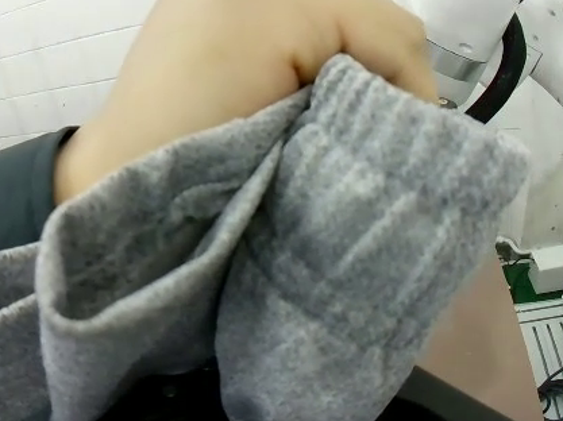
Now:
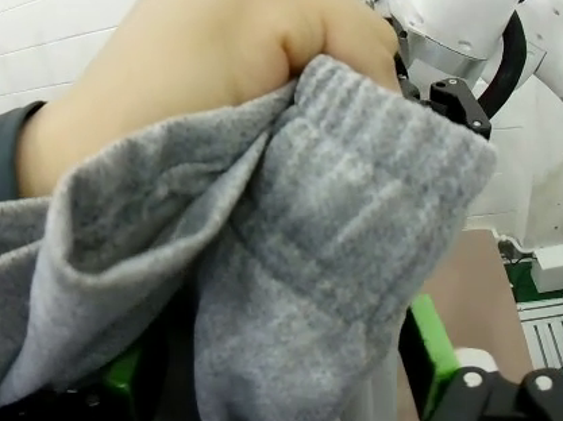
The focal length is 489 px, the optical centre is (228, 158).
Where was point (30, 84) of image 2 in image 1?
[27, 89]
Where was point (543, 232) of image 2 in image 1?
[540, 233]
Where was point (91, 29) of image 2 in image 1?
[87, 33]
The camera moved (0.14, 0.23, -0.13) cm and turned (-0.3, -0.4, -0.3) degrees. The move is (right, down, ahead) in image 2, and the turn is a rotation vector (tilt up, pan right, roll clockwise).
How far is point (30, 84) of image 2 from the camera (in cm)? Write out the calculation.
Match in image 1: (27, 89)
Lens distortion: too large to triangulate
Depth by eye ≈ 193.3 cm
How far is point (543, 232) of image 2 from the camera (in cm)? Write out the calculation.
Match in image 1: (540, 233)
Lens distortion: too large to triangulate
Depth by eye ≈ 164.3 cm
